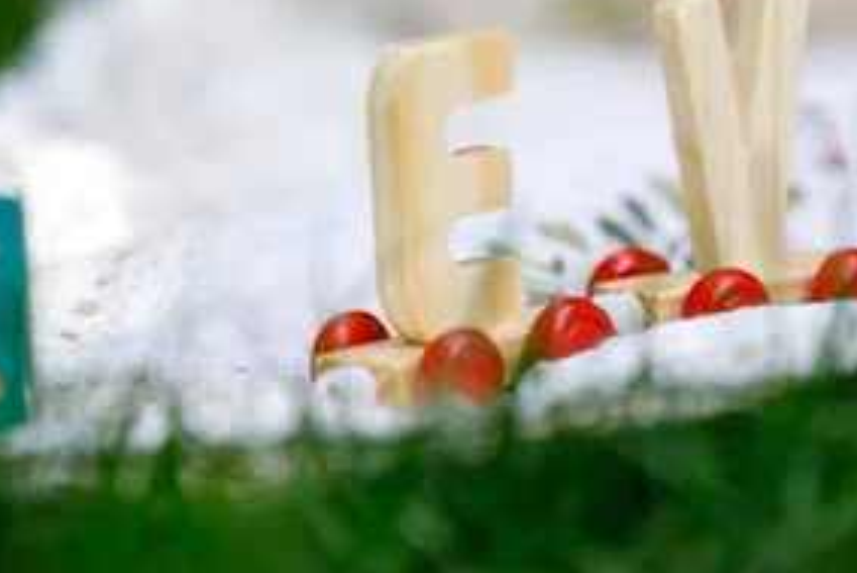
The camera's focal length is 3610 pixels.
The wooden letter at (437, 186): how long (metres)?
About 0.061 metres
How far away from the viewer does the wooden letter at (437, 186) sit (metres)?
About 0.759 metres
